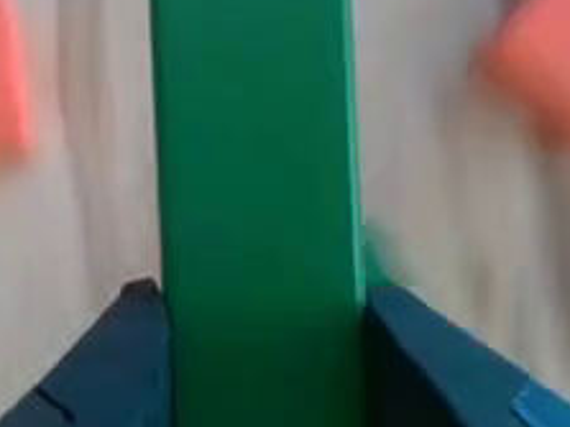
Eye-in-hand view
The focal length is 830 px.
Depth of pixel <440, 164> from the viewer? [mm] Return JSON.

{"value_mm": 185}

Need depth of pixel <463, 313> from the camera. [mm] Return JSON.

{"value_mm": 181}

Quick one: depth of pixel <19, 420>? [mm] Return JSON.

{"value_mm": 69}

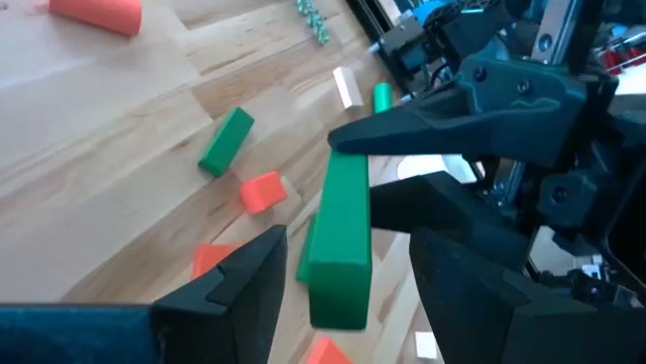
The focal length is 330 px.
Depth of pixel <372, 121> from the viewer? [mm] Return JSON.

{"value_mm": 126}

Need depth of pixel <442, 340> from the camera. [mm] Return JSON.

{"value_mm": 86}

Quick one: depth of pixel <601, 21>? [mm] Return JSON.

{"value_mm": 116}

